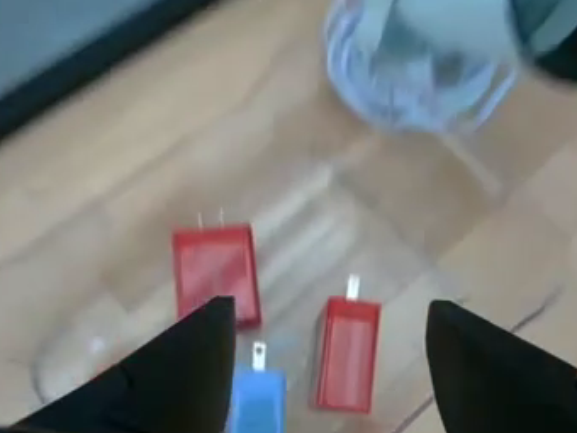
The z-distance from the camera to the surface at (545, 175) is 365 mm.
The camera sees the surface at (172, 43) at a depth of 385 mm.
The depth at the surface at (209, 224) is 341 mm.
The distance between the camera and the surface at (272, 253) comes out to 337 mm.
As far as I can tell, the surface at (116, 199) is 344 mm from the camera.
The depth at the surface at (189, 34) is 388 mm.
